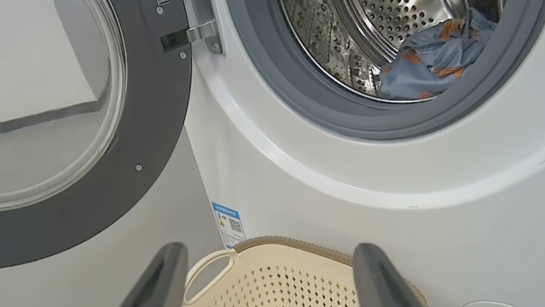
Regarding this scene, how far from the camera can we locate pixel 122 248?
2.734 feet

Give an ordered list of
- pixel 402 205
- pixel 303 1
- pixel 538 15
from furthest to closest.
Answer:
pixel 303 1 → pixel 402 205 → pixel 538 15

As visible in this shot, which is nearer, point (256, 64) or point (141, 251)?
point (256, 64)

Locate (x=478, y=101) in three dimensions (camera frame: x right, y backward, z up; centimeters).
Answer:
(17.9, -37.2, 4.4)

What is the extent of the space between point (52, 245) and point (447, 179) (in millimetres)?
442

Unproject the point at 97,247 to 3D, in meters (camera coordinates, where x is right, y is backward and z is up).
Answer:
(-0.362, -0.842, -0.195)

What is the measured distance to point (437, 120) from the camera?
0.399 metres

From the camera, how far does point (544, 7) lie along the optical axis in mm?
309

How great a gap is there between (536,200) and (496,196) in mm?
31

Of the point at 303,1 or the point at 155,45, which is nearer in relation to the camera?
the point at 155,45

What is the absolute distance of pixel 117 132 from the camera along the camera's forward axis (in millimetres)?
474

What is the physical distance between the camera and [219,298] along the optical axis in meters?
0.552

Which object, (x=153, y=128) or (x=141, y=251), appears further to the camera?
(x=141, y=251)

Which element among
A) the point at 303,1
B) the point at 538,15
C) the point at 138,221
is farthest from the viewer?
the point at 138,221

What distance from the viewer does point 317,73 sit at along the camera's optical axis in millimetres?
532

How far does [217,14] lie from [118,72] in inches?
5.33

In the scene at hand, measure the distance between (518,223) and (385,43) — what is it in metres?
0.417

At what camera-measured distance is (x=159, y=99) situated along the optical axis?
0.494 m

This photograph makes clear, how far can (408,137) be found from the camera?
434 mm

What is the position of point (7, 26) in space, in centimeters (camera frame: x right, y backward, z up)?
(-24.6, -38.5, 11.8)

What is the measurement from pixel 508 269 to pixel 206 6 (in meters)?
0.432

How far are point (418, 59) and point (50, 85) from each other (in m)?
0.409

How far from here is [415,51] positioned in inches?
20.48
